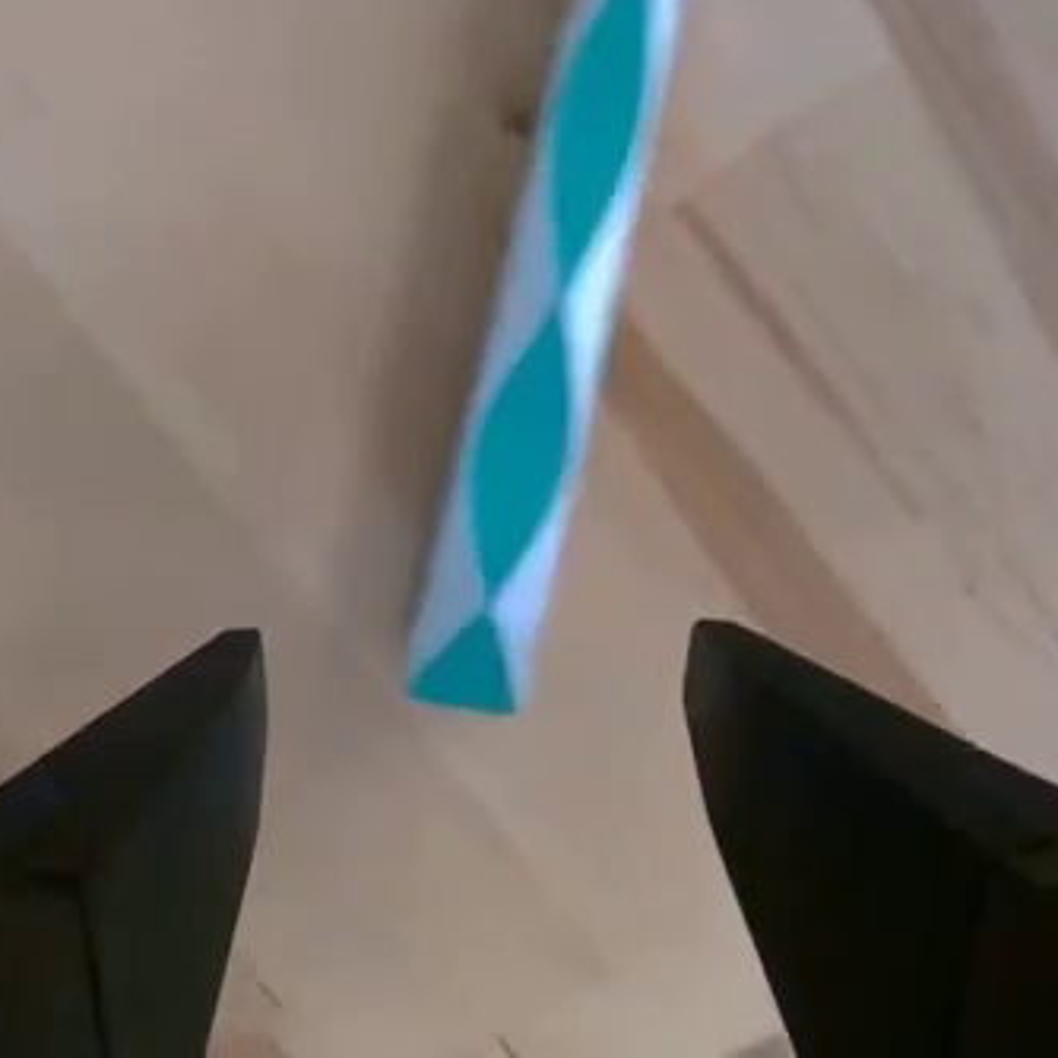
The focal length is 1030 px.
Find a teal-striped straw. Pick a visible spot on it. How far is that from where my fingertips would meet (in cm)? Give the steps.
Where the fingertips would meet: pixel (479, 663), depth ~ 10.9 cm
Teal-striped straw: pixel (524, 441), depth ~ 10.7 cm
Forward = object depth - fingertip depth = 10.7 - 10.9 = -0.2 cm
Right of the fingertips ~ 0.4 cm
Down from the fingertips ~ -2.3 cm
Distance = sqrt(forward**2 + right**2 + down**2) = sqrt((-0.2)**2 + 0.4**2 + (-2.3)**2) = 2.3 cm
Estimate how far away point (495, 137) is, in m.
0.11
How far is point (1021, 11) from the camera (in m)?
0.10
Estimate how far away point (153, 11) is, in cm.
10.5
